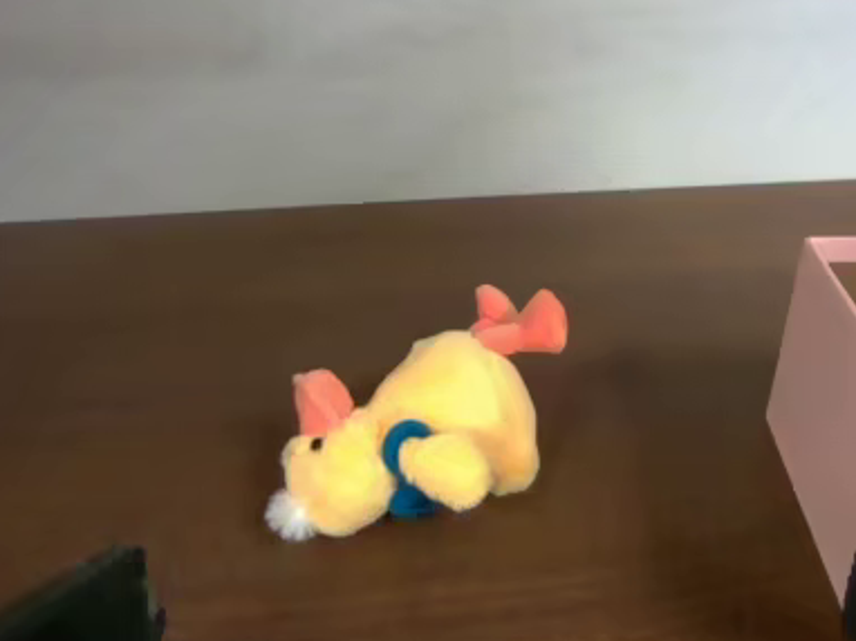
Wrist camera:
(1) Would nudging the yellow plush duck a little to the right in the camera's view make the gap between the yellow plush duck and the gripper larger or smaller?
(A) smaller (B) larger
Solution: (A) smaller
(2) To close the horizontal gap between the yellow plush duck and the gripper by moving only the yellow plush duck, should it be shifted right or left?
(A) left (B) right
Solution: (B) right
